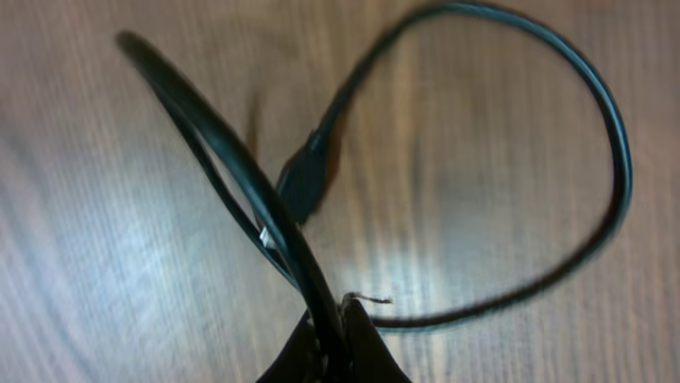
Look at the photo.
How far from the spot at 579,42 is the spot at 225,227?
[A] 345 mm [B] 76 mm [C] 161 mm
[C]
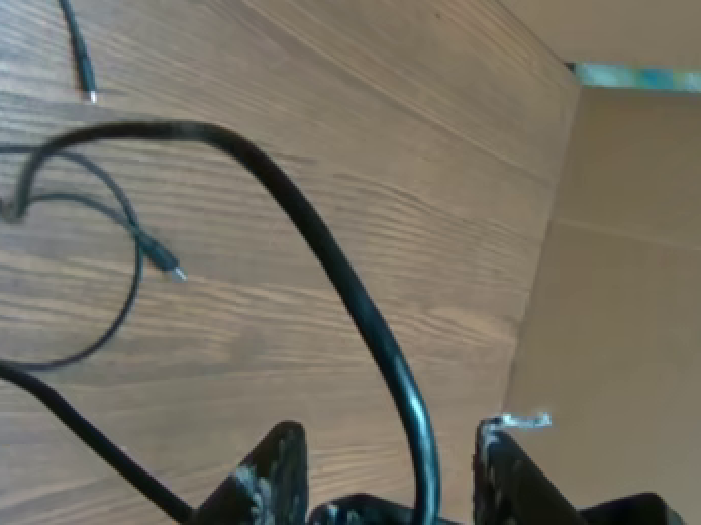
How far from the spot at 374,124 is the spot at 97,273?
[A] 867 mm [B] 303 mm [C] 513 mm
[B]
